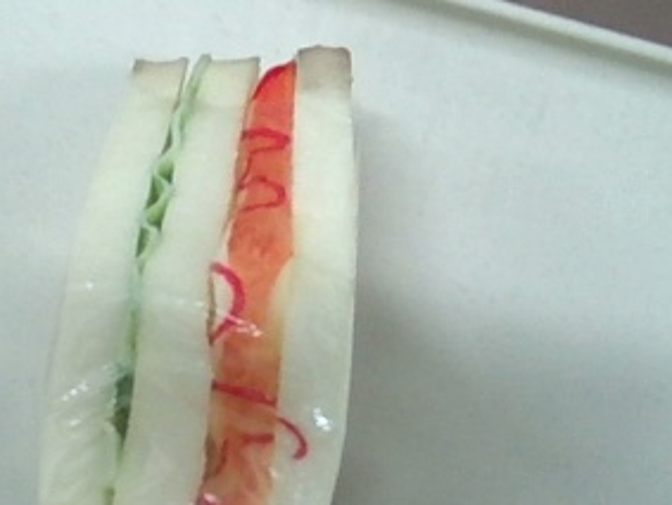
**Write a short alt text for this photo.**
A clear-wrapped sandwich with white bread and green and orange-red layers rests on a pale surface.

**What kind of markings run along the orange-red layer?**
There are squiggly, curved red lines along it.

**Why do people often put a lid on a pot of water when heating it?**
A lid traps heat and steam, so the water boils sooner.

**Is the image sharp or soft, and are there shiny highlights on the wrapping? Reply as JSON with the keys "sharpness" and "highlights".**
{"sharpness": "soft", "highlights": true}

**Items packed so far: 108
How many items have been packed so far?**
So far, 108 items have been packed.

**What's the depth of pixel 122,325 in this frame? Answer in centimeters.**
13.7 cm.

